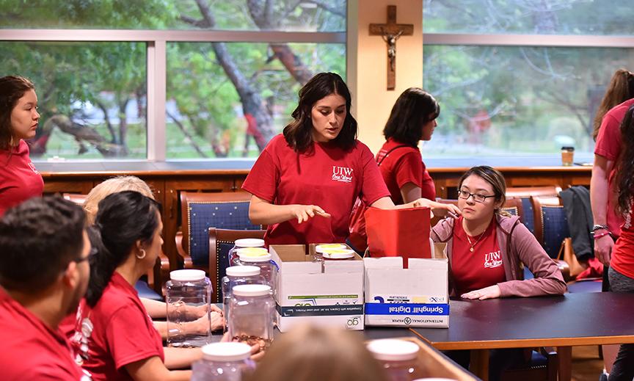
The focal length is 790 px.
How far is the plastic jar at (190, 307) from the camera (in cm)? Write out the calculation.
Edges: (188, 269), (188, 347)
Physical span: about 26.5 cm
Span in the image = 347 - 269 = 78 px
Depth = focal length * physical span / span in the image = 790 * 26.5 / 78 = 268.4 cm
